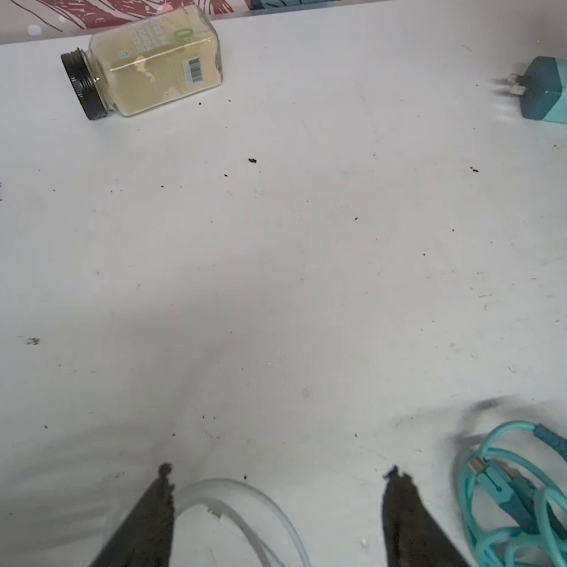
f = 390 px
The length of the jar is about 10 centimetres.
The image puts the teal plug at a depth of 28 centimetres.
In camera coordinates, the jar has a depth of 27 centimetres.
